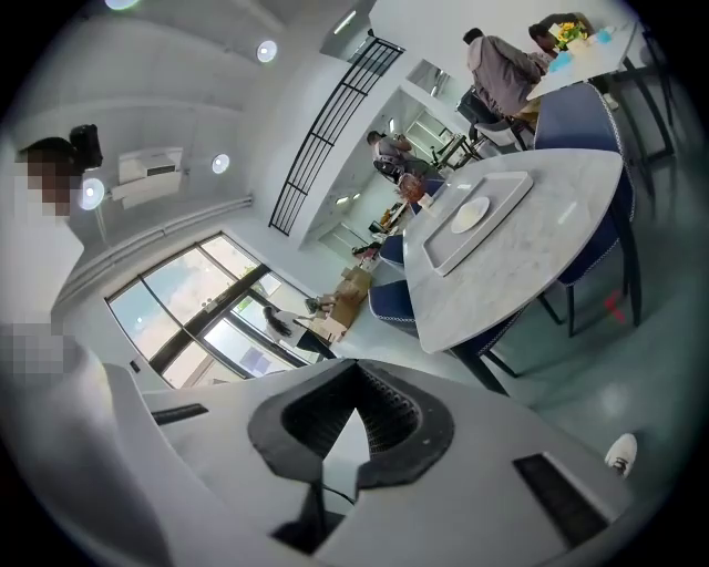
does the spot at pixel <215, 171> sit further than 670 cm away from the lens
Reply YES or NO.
NO.
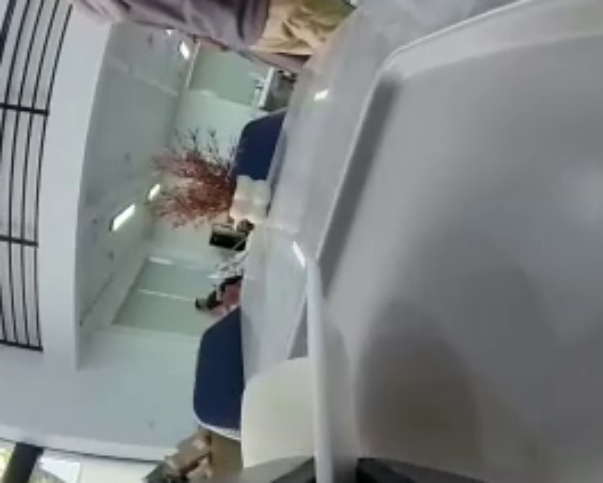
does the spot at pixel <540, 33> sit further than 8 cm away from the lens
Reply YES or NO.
YES.
